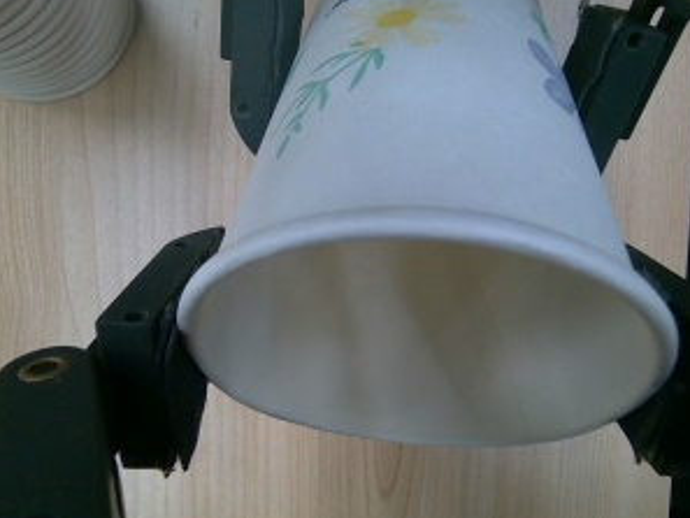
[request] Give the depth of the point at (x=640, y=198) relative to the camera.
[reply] 8.3 in from the camera.
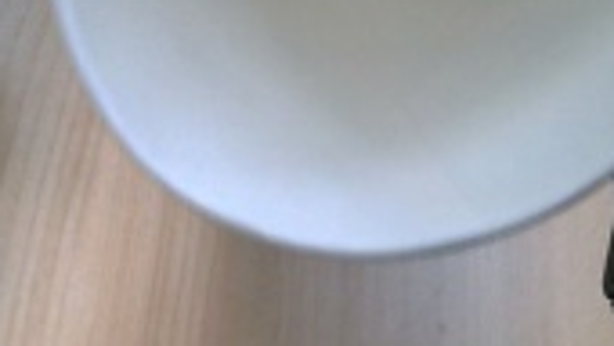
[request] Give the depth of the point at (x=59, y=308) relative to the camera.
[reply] 8.5 in from the camera.
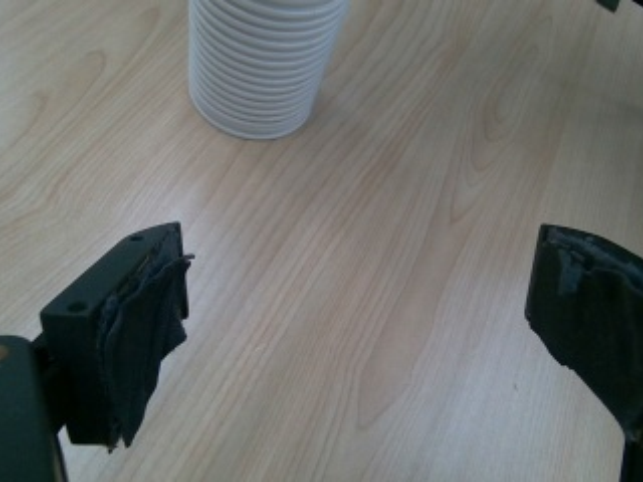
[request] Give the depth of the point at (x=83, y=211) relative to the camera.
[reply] 8.0 in from the camera.
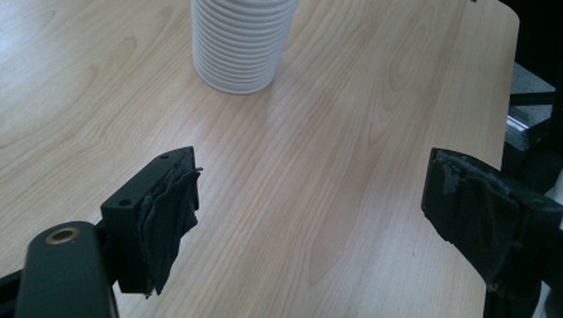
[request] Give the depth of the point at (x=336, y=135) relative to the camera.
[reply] 9.8 in from the camera.
